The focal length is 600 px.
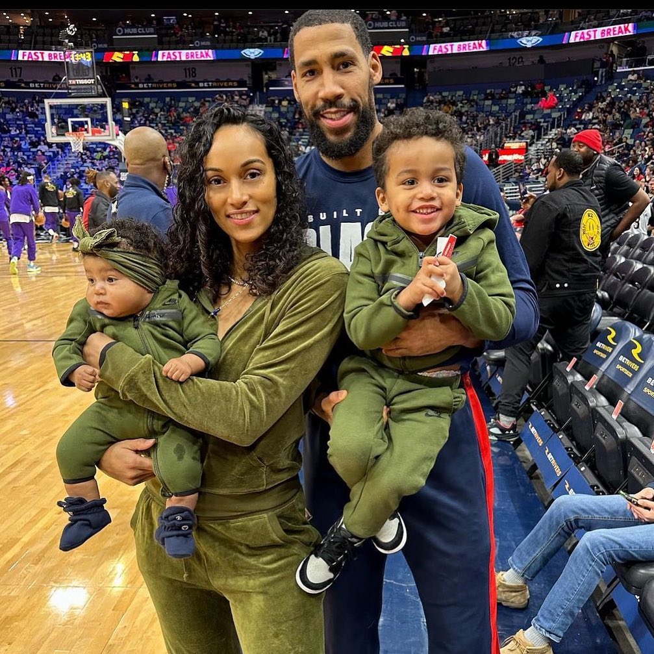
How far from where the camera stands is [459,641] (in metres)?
1.36

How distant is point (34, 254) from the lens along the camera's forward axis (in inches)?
418

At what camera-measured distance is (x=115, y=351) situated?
114 cm

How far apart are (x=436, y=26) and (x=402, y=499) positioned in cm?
2744

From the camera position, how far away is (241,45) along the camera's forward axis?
23984mm

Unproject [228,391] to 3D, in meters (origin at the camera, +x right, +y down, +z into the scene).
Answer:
(-0.18, 0.12, 1.09)

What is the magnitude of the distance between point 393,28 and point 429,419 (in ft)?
84.3

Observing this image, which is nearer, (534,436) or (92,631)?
(92,631)

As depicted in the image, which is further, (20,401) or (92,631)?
(20,401)

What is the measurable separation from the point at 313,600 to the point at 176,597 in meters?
0.29

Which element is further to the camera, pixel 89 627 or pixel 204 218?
pixel 89 627

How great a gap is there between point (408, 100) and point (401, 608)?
84.5ft

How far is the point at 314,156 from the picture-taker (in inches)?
61.4

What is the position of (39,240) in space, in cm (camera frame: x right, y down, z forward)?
(-716, -215, 1498)

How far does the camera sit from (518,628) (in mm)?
2373

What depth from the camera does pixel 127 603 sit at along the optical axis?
246 cm

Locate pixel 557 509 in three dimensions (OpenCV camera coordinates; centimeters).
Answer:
(92, 73, 240)

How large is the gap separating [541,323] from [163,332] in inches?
119

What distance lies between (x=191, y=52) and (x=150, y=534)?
85.0 feet

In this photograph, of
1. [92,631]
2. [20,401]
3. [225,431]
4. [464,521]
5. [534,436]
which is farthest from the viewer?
[20,401]

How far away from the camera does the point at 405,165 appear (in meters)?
1.22

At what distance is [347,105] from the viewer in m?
1.39

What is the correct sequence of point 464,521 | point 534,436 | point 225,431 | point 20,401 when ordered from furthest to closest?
point 20,401 → point 534,436 → point 464,521 → point 225,431
